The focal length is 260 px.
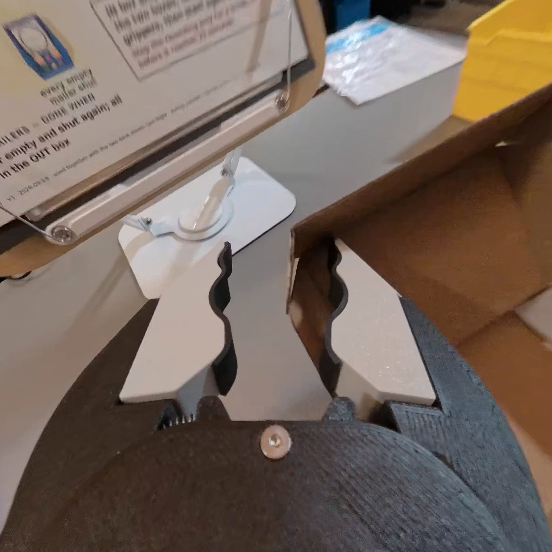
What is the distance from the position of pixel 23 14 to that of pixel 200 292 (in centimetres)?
18.9

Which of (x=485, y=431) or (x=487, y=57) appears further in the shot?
(x=487, y=57)

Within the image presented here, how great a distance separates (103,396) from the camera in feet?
0.209

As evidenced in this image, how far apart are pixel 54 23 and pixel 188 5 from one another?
80 mm

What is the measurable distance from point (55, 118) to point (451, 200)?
256mm

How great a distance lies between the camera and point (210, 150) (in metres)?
0.191

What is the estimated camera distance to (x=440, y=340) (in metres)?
0.076

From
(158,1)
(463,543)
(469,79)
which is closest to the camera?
(463,543)

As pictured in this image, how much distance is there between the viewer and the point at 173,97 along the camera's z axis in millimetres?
178

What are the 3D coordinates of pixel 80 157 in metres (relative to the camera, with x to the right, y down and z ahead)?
(-0.128, -0.079, 0.168)

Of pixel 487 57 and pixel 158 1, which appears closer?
pixel 158 1

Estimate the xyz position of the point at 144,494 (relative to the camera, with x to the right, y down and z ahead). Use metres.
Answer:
(-0.022, 0.037, 0.045)

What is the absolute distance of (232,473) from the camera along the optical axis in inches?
1.86

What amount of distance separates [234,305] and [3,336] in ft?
0.979

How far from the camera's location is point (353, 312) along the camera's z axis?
87 mm

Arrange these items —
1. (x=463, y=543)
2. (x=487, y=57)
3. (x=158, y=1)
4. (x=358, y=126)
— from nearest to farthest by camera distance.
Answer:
(x=463, y=543) → (x=158, y=1) → (x=487, y=57) → (x=358, y=126)

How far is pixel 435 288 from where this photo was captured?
0.553ft

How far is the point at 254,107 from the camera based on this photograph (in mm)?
198

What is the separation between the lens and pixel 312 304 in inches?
5.99

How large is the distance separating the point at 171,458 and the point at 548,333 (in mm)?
285

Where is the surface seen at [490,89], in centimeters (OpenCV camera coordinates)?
(26.6, -23.1, 30.2)

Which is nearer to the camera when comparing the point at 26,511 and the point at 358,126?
the point at 26,511

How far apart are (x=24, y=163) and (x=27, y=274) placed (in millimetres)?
285
